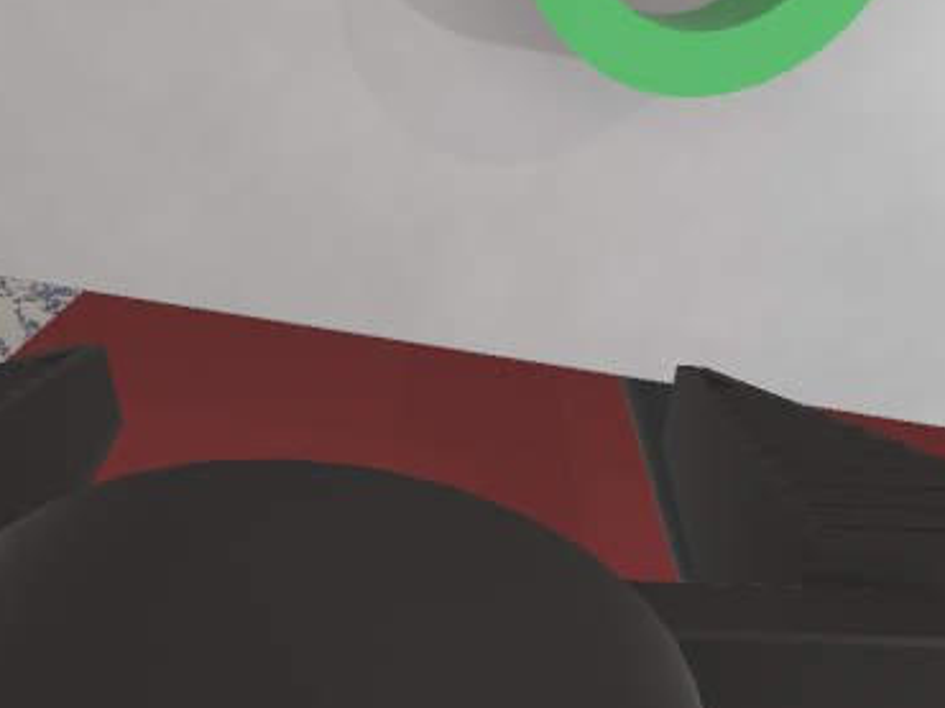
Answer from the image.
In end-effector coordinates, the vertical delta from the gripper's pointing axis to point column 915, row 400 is 130 mm down.
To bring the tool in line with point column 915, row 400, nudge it right.
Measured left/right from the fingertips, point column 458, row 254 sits 4 mm to the right.
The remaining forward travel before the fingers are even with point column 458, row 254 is 187 mm.
